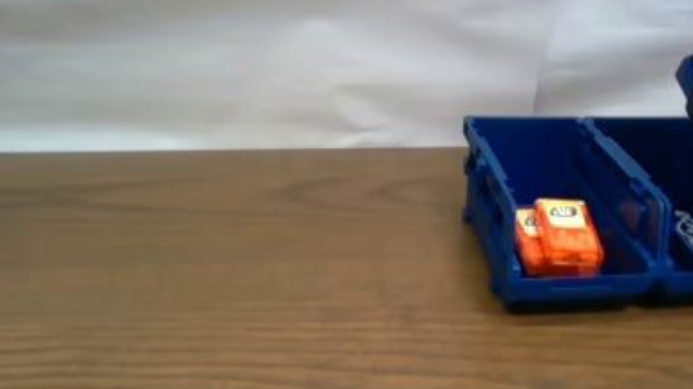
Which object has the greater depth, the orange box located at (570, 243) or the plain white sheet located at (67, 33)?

plain white sheet

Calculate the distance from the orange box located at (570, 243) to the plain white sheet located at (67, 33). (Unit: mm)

479

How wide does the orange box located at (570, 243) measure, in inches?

1.5

